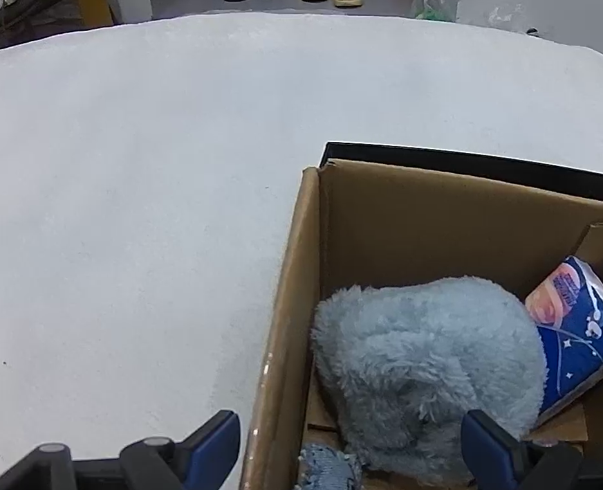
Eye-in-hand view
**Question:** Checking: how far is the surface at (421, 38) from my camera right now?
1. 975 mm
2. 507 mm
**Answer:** 2

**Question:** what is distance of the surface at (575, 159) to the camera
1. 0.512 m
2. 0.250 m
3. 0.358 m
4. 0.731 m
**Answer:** 3

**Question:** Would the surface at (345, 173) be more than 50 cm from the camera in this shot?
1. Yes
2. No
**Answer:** 2

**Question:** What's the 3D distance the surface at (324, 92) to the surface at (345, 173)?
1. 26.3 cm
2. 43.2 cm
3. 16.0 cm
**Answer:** 1

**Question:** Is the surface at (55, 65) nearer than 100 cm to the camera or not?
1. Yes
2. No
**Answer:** 1

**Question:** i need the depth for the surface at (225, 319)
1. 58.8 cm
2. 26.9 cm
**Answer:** 2

